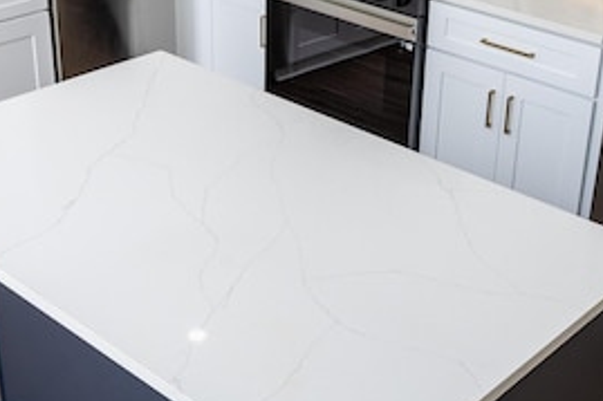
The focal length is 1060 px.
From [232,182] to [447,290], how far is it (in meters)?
0.56

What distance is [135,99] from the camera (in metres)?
2.58

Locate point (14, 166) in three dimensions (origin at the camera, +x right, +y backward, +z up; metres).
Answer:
(-0.60, -2.24, 0.07)

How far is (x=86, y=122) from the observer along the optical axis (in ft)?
8.02

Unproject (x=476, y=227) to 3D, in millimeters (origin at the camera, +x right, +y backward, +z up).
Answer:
(341, -2057, -52)

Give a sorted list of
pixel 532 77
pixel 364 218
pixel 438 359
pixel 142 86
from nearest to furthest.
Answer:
pixel 438 359
pixel 364 218
pixel 142 86
pixel 532 77

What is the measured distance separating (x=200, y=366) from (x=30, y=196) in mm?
663

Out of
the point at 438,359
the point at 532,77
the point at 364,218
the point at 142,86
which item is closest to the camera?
the point at 438,359

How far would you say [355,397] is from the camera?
5.23 feet

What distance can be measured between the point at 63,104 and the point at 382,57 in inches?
54.9

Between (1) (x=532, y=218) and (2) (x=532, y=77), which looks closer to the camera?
(1) (x=532, y=218)

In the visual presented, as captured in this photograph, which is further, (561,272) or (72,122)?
(72,122)

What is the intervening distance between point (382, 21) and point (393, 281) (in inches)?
71.7

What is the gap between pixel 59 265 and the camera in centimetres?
190

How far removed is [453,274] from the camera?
1907 mm

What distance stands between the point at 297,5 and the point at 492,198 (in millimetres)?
1807

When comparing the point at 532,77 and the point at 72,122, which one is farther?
the point at 532,77

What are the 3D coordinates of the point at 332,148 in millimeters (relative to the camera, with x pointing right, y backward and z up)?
(70, -2342, 115)

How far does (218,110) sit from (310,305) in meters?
0.84

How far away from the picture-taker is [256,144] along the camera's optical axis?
236 cm

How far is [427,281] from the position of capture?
1.88 meters

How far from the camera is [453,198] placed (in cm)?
216

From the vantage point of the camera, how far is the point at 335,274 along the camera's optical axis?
1.90 meters
